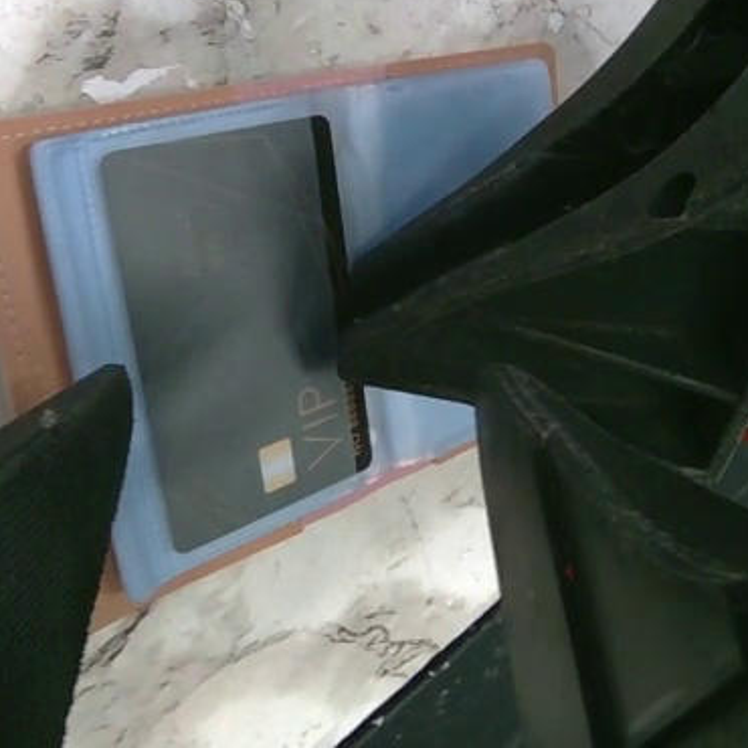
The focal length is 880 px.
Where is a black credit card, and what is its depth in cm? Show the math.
Pixel: (221, 201)
Edges: (211, 136), (279, 508)
Apparent size = sqrt((279 - 211)^2 + (508 - 136)^2) = 378 px
Physical size: about 8.4 cm
Distance from the camera = focal length * physical size / apparent size = 880 * 8.4 / 378 = 19.6 cm
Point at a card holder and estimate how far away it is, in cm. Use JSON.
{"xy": [417, 126], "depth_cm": 21.0}
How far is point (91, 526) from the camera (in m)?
0.122
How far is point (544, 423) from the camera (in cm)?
11.2
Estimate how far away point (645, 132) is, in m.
0.178
